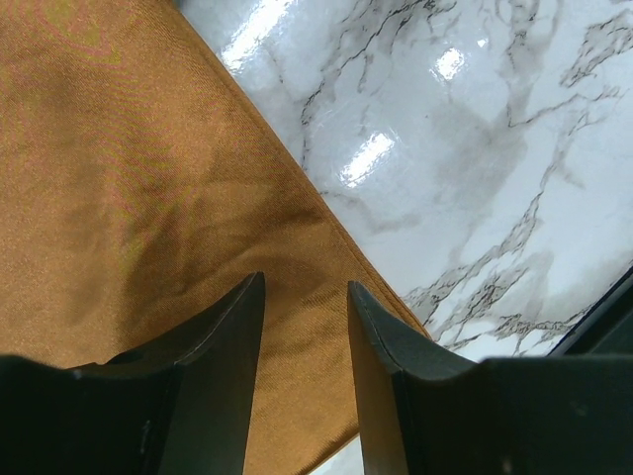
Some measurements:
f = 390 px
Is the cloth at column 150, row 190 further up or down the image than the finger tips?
Up.
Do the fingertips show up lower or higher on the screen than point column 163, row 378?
Higher.
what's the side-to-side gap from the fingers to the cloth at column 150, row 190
Left 62 mm.
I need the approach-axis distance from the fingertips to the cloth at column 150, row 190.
About 36 mm.
